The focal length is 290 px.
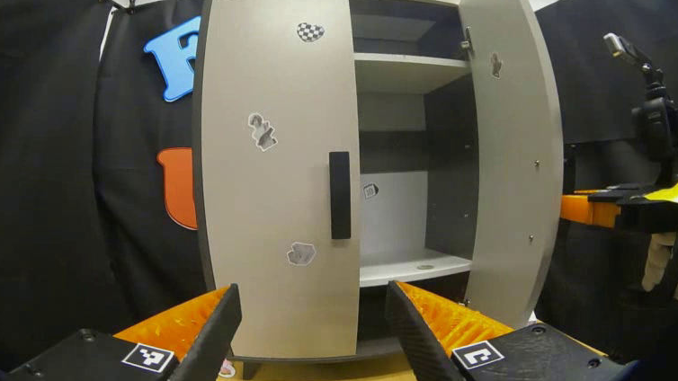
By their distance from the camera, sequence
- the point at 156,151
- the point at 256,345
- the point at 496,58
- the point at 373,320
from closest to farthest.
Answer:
the point at 496,58, the point at 256,345, the point at 373,320, the point at 156,151

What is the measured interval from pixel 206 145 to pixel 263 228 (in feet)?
0.563

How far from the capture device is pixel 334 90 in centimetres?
42.1

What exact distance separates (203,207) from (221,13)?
37.2 cm

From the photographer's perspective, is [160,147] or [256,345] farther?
[160,147]

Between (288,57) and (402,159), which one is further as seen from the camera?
(402,159)

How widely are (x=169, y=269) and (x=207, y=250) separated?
586mm

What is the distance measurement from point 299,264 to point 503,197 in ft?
1.163

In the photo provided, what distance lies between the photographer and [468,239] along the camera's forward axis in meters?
0.550

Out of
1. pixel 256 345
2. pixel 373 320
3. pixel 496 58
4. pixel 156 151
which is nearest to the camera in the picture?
pixel 496 58

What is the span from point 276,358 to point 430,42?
2.884 ft

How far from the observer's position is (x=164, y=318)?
3.78 inches

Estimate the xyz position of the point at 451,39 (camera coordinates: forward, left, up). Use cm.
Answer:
(48.6, -24.2, 34.6)

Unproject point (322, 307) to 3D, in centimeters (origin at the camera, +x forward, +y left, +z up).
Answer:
(48.0, 2.6, -24.1)

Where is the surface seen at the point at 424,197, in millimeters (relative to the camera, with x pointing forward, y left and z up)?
(775, -238, -24)

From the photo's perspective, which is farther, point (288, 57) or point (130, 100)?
point (130, 100)

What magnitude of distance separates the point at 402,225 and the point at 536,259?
462 mm

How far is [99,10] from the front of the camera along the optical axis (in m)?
0.546

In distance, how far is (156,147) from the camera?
2.624 feet

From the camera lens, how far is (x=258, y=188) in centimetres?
42.3

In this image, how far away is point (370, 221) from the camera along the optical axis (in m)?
0.768

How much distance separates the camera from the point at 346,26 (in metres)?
0.409

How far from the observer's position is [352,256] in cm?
46.6
